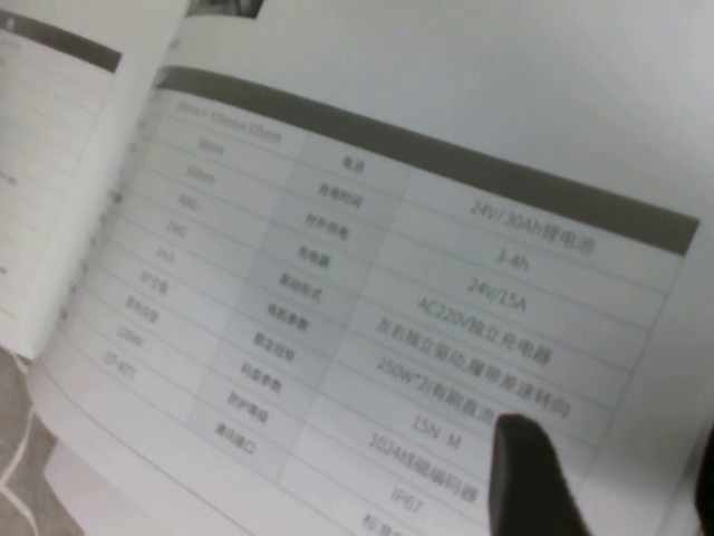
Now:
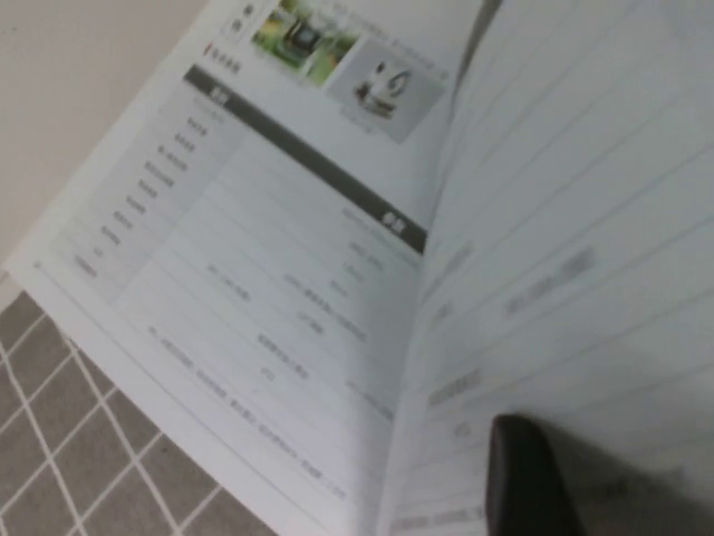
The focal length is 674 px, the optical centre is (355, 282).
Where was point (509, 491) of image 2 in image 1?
on the gripper
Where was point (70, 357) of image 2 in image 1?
out of view
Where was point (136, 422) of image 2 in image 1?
out of view
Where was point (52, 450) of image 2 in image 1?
out of view
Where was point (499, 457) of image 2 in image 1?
on the gripper
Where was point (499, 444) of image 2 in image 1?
on the gripper
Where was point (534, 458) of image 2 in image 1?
on the gripper
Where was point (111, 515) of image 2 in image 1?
out of view
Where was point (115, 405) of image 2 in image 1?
out of view
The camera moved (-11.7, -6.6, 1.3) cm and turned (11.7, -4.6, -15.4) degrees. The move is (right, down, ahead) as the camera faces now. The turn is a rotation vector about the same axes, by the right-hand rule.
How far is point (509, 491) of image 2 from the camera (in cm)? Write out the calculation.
In image 1: it moves with the camera, so can't triangulate
Depth by eye ≈ 8.8 cm
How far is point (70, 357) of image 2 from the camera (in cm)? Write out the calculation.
In image 1: out of view, so can't triangulate
Depth by eye ≈ 38.5 cm
